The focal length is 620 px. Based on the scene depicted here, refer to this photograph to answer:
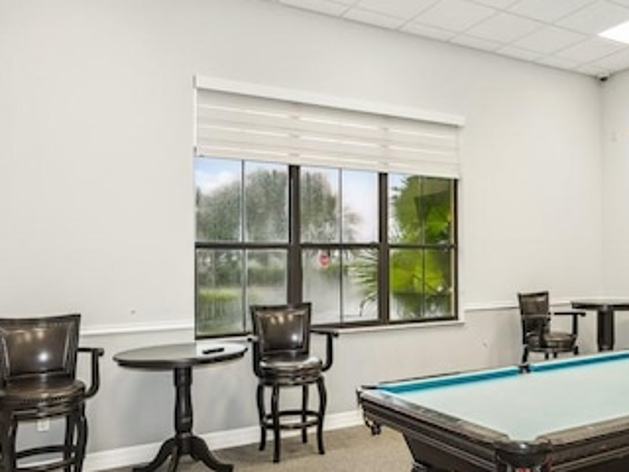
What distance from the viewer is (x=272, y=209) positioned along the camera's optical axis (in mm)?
5185

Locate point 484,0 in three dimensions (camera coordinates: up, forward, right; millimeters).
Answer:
(1877, 4928, 1376)

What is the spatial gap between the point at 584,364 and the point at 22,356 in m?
3.35

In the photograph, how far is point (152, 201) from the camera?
4.62m

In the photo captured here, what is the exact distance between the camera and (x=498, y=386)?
3.03 m

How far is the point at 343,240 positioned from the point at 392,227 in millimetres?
520

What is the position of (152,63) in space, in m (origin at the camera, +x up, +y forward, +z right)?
(1.22, 4.69, -1.12)

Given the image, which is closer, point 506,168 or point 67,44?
point 67,44

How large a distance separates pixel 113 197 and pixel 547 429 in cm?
335

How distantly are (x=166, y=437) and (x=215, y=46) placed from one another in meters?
2.90

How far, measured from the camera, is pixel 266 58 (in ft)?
16.6

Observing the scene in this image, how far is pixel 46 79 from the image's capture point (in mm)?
4392

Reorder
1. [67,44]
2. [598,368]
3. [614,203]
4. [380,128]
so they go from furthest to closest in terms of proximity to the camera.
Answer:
[614,203]
[380,128]
[67,44]
[598,368]

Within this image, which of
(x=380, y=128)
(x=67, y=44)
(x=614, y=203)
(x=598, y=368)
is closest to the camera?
(x=598, y=368)

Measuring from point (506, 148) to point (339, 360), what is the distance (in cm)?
274

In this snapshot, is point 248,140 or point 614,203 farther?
point 614,203

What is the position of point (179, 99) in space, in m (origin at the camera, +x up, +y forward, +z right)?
(0.99, 4.76, -0.95)

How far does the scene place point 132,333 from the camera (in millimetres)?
4491

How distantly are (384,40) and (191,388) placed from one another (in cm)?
334

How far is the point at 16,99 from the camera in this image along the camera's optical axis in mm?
4310

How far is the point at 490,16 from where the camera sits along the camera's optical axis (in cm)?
522

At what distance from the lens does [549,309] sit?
19.6 ft
